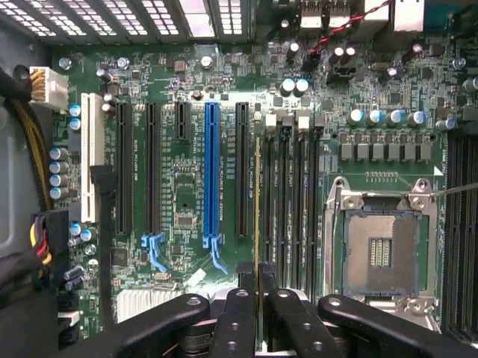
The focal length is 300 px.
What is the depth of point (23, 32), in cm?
18.6
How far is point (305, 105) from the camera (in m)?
0.200
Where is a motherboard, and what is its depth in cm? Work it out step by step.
Pixel: (246, 156)
Endpoints: (54, 191), (444, 181)
Span in pixels = √((444 - 54)² + (191 - 181)²) = 390 px
Real span ≈ 26.8 cm
Depth = focal length × real span / span in pixels = 300 × 26.8 / 390 = 20.6 cm
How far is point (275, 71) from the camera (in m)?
0.201
